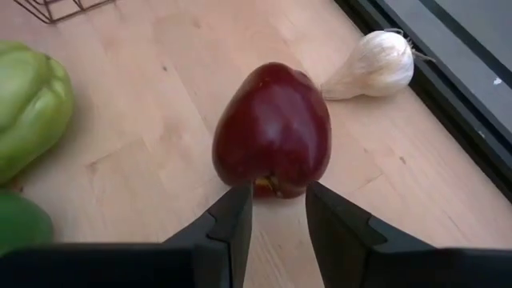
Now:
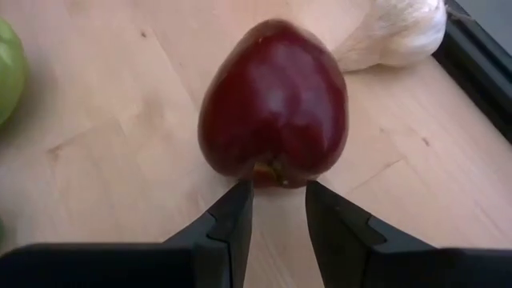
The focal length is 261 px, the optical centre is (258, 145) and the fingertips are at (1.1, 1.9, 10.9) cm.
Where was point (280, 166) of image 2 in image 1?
[276, 181]
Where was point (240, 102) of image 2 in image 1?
[246, 132]
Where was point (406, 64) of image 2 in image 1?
[383, 95]
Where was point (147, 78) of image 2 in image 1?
[168, 106]
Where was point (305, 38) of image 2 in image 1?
[297, 78]
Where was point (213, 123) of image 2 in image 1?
[224, 146]
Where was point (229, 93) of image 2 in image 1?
[237, 124]
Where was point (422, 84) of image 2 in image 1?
[399, 110]
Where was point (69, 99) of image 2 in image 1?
[104, 123]
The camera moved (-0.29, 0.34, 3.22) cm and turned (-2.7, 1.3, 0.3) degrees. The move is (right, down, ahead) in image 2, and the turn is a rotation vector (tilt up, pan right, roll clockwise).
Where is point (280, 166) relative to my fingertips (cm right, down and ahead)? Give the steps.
In image 1: (276, 181)
Lens distortion: small, but the shift is too small to rely on once the turn is undone
Estimated depth ≈ 11.1 cm
Right of the camera = (x - centre x) · depth / focal length = (280 - 258) · 11.1 / 261 = 0.9 cm
Down from the camera = (y - centre y) · depth / focal length = (166 - 145) · 11.1 / 261 = 0.9 cm
From the fingertips = (right, down, depth) - fingertips = (0.9, 0.9, 11.1) - (1.1, 1.9, 10.9) = (-0.2, -1.0, 0.2) cm
Would the fingertips close on that exact spot? yes
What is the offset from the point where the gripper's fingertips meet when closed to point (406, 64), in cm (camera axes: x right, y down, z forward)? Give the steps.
In image 1: (383, 95)
Lens distortion: small
Without the rotation = (383, 95) rotated by (2.7, -1.3, -0.3) degrees = (377, 82)
Parallax in x = 377 - 406 = -29 px
Pixels from centre = 377 - 258 = 119 px
Depth = (focal length · move right - pixels from centre · move ahead) / parallax = (261 · (-0.29) - 119 · 3.22) / (-29) = (-75.69 - 383.18) / (-29) = -458.87 / (-29) = 15.8 cm
Right of the camera ≈ 9.1 cm
Down from the camera ≈ -5.0 cm
From the fingertips = (right, down, depth) - fingertips = (9.1, -5.0, 15.8) - (1.1, 1.9, 10.9) = (8.0, -6.9, 4.9) cm
Would the fingertips close on that exact spot? no
